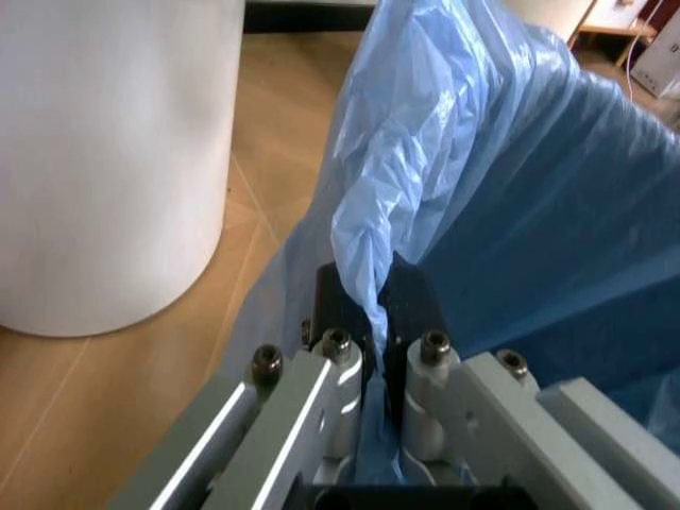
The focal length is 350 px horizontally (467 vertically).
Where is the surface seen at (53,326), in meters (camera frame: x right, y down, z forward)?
(-0.321, 0.061, 0.388)

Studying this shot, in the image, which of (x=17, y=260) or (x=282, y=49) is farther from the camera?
(x=282, y=49)

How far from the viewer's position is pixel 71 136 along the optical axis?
268mm

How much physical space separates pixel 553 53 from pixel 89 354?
1.620 feet

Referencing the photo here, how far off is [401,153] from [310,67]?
0.85m

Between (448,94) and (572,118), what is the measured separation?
0.09 meters

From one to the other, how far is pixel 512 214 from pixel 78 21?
0.29 metres

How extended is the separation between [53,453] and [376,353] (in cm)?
41.8

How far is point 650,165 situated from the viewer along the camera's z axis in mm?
170

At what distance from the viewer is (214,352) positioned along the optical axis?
0.46m

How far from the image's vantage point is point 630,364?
0.19 metres

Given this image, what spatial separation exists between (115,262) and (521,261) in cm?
38.1

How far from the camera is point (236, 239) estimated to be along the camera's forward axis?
557 mm

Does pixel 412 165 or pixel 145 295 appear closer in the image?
pixel 412 165

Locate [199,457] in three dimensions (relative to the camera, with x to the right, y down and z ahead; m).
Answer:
(-0.028, 0.031, 0.070)

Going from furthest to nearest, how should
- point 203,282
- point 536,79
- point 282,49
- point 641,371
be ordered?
point 282,49
point 203,282
point 641,371
point 536,79

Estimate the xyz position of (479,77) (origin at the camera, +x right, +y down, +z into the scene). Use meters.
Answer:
(0.056, -0.052, 0.132)

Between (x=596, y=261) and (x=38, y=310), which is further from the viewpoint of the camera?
(x=38, y=310)

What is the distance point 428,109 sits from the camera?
0.11 m

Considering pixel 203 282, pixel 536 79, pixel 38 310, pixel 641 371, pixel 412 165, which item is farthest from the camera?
pixel 203 282

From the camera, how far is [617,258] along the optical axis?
18.6 centimetres

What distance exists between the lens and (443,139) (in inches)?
4.86

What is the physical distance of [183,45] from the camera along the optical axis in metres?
0.28
